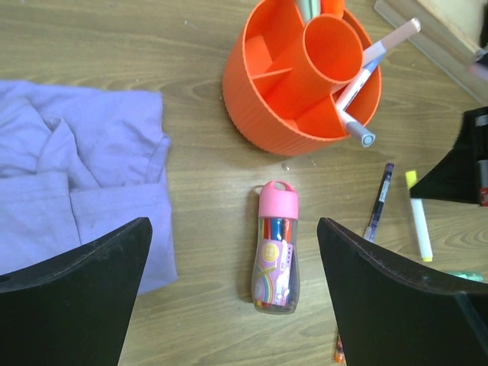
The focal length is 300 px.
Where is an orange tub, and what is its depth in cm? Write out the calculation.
Location: (285, 68)
Edge pixels: (273, 153), (305, 25)
Size in the image = √((305 − 273)² + (153 − 25)²) = 132 px
Actual size ≈ 12.1 cm
Distance = focal length × actual size ÷ size in the image = 300 × 12.1 ÷ 132 = 27.5 cm
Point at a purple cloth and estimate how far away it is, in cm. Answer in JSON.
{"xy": [84, 150], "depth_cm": 26.2}
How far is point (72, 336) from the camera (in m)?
0.083
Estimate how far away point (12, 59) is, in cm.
27.4
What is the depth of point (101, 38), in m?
0.304
